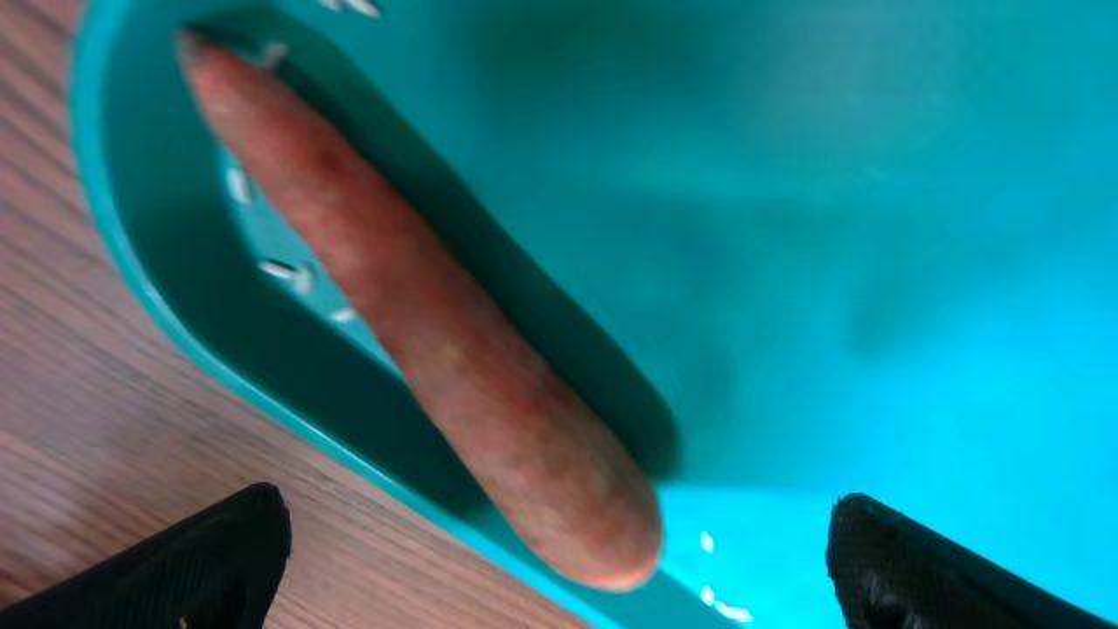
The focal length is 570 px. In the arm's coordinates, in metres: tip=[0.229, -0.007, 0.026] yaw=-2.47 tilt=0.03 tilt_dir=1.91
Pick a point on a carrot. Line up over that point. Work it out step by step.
Carrot: pixel (545, 456)
Going straight down, the gripper lands at: (556, 468)
Error right in the image ≈ -0.002 m
Error up in the image ≈ 0.001 m
Image right, in the arm's axes = (cos(yaw), sin(yaw)) = (cos(-2.47), sin(-2.47)) = (-0.783, -0.622)
Image up, in the arm's axes = (-sin(yaw), cos(yaw)) = (0.622, -0.783)
Move = error right × image right + error up × image up = -0.002 × (-0.783, -0.622) + 0.001 × (0.622, -0.783) = (0.002, 0.000) m
New position = tip + move = (0.229, -0.007) + (0.002, 0.000) = (0.231, -0.007) m
Distance to move = √(0.002² + 0.000²) = 0.002 m
Lined up to begin with (within 0.02 m)? 0.002 < 0.02, so yes
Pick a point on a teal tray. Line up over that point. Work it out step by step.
Teal tray: pixel (771, 198)
Going straight down, the gripper lands at: (556, 468)
Error right in the image ≈ 0.038 m
Error up in the image ≈ 0.045 m
Image right, in the arm's axes = (cos(yaw), sin(yaw)) = (cos(-2.47), sin(-2.47)) = (-0.783, -0.622)
Image up, in the arm's axes = (-sin(yaw), cos(yaw)) = (0.622, -0.783)
Move = error right × image right + error up × image up = 0.038 × (-0.783, -0.622) + 0.045 × (0.622, -0.783) = (-0.002, -0.059) m
New position = tip + move = (0.229, -0.007) + (-0.002, -0.059) = (0.227, -0.066) m
Distance to move = √((-0.002)² + (-0.059)²) = 0.059 m
Lined up to begin with (within 0.02 m)? 0.059 ≥ 0.02, so no
